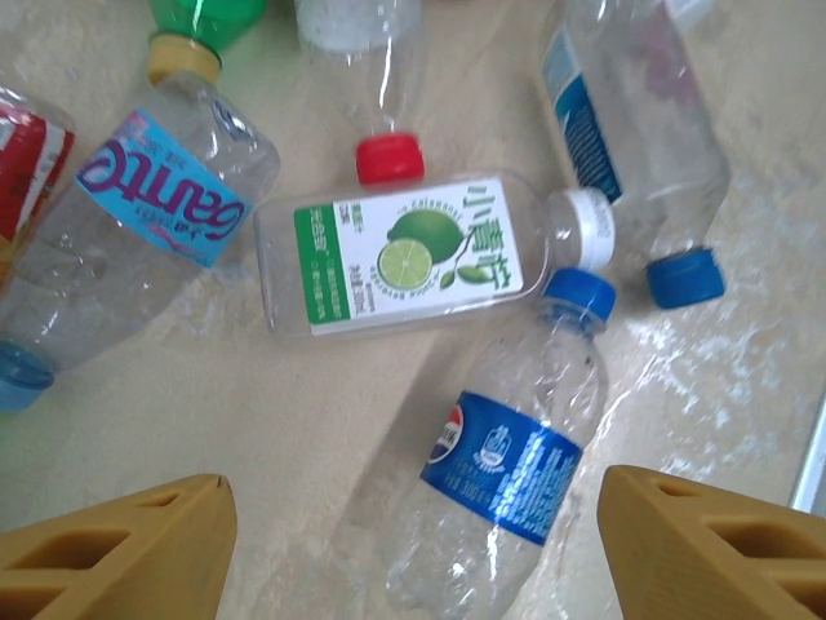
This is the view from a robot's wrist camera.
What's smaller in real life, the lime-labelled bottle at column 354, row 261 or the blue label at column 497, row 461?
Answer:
the blue label
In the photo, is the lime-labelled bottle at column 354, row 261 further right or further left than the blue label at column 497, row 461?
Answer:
left
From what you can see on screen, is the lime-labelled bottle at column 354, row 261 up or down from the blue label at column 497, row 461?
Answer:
up
